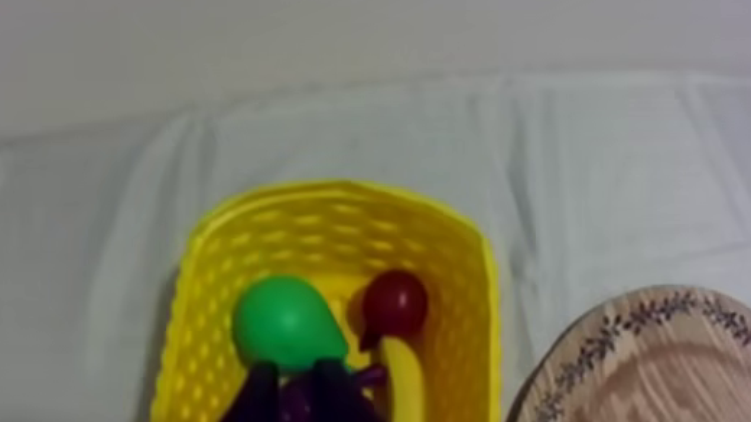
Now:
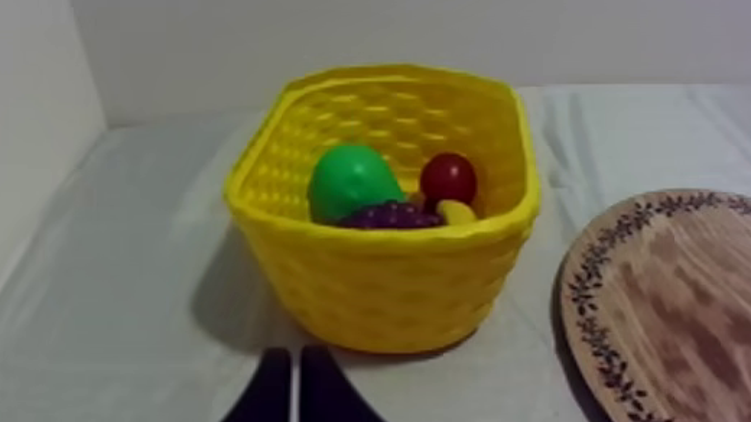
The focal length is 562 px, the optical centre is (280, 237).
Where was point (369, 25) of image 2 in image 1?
[286, 20]
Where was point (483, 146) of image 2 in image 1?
[439, 273]
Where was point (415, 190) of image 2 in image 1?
[356, 292]
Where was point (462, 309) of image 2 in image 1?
out of view
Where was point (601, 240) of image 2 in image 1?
[559, 383]
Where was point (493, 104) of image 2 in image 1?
[458, 241]
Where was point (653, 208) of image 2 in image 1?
[621, 323]
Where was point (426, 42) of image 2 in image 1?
[360, 33]
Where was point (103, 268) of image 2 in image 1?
[32, 406]
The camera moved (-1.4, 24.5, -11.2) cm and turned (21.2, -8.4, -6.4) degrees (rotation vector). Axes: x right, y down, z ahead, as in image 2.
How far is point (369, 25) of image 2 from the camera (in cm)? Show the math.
Match in image 1: (286, 20)
Lens distortion: too large to triangulate
Estimated depth ≈ 62.2 cm
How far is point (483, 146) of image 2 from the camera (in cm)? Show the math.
Match in image 1: (439, 273)
Lens distortion: too large to triangulate
Estimated depth ≈ 43.3 cm
